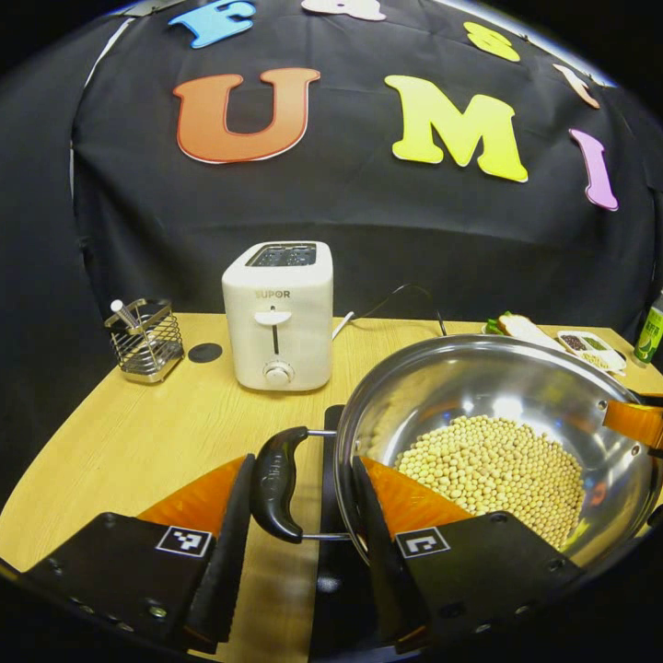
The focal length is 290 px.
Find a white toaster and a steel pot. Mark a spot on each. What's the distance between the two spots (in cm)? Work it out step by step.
White toaster: pixel (275, 282), depth: about 27.1 cm
Steel pot: pixel (464, 374), depth: about 22.0 cm
Gap across the image: about 18.6 cm
Depth gap = 27.1 - 22.0 = 5.1 cm
Distance = sqrt(gap across the image^2 + depth gap^2) = sqrt(18.6^2 + 5.1^2) = 19.3 cm
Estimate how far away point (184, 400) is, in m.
0.314
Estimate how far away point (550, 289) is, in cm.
54.4
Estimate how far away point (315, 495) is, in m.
0.200
